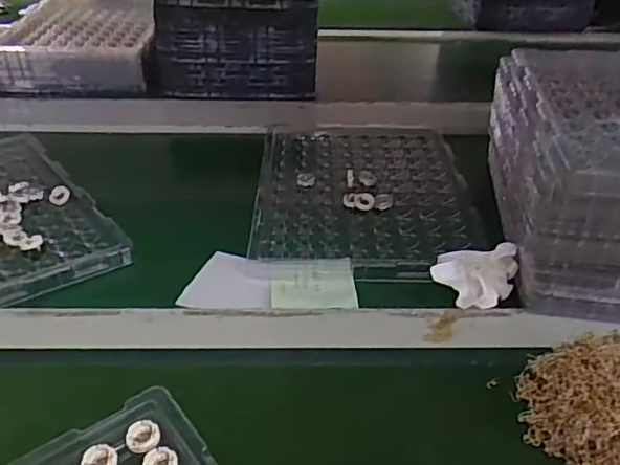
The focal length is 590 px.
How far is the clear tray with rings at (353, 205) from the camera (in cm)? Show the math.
Opposite edges: (249, 237), (487, 238)
True size ≈ 29.3 cm
Size in the image = sqrt((487 - 249)^2 + (238 - 237)^2) = 238 px
Distance = focal length * true size / size in the image = 590 * 29.3 / 238 = 72.6 cm
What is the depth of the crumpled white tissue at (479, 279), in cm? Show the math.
Opposite edges: (429, 269), (518, 268)
True size ≈ 8.5 cm
Size in the image = sqrt((518 - 429)^2 + (269 - 268)^2) = 89 px
Distance = focal length * true size / size in the image = 590 * 8.5 / 89 = 56.3 cm
